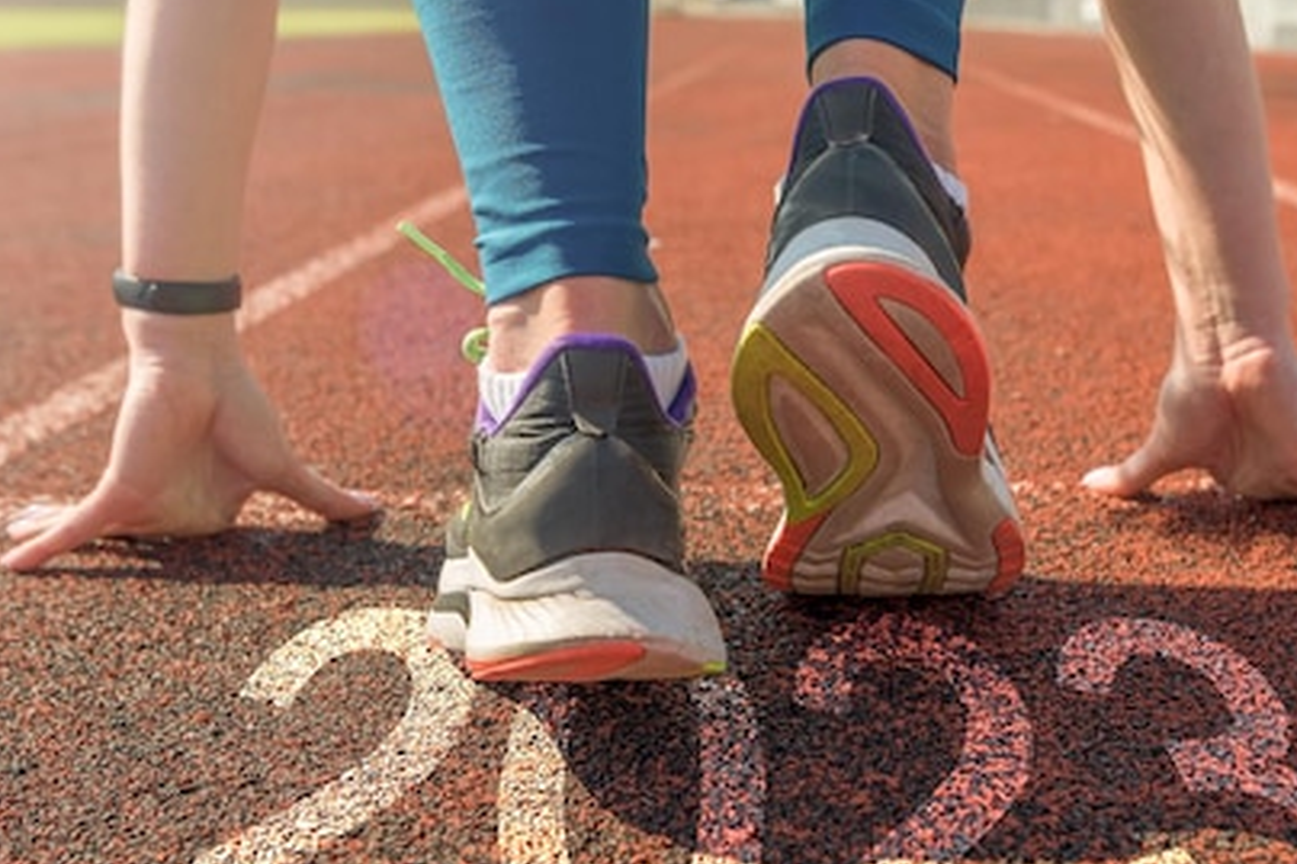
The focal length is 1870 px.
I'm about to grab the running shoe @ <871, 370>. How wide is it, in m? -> From the image, the width of the running shoe @ <871, 370> is estimated at 0.110 metres.
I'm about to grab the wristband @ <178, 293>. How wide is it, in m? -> From the image, the width of the wristband @ <178, 293> is estimated at 0.016 metres.
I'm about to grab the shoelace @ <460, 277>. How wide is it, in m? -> From the image, the width of the shoelace @ <460, 277> is estimated at 0.008 metres.
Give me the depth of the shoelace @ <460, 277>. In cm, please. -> The shoelace @ <460, 277> is at a depth of 92.4 centimetres.
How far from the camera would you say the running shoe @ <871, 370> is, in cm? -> Seen from the camera, the running shoe @ <871, 370> lies at a depth of 78.0 centimetres.
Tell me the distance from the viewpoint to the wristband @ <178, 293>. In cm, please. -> From the lens, the wristband @ <178, 293> is about 93.5 centimetres away.
